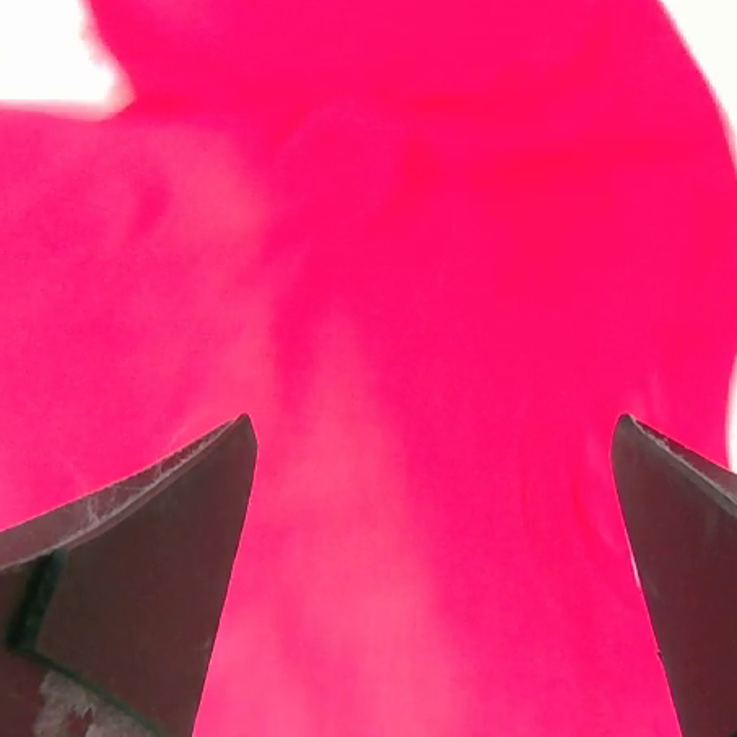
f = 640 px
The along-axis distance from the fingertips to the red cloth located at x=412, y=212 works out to 5.0 inches.
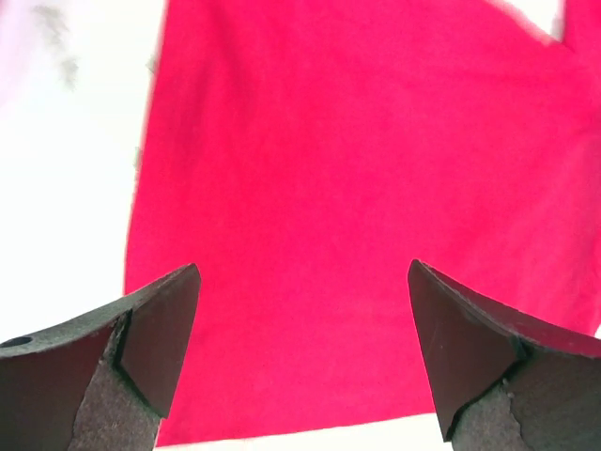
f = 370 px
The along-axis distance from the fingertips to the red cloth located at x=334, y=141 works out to 7.5 inches.
